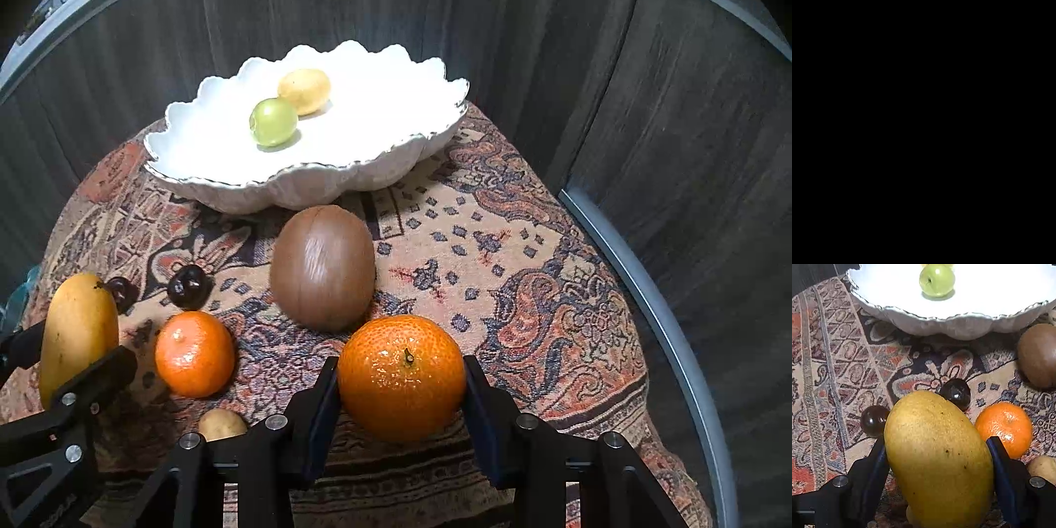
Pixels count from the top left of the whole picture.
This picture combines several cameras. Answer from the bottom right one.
> I want the one farther from the camera, the white scalloped bowl at (961, 321) or the patterned cloth at (807, 371).
the patterned cloth
> Give me the range from the camera to the green fruit at (937, 280). Measure in inches.
9.6 inches
> Depth-wise, how much farther is the surface at (1037, 413) than the big yellow mango at (938, 461) in inches?
3.5 inches
> Determine whether the surface at (973, 292) is positioned at a distance of less than 30 inches from the camera.
yes
> Depth estimate for the surface at (802, 449), please. Measure in inches.
7.2 inches
> i need the depth for the surface at (984, 369)
Measure in inches.
8.2 inches
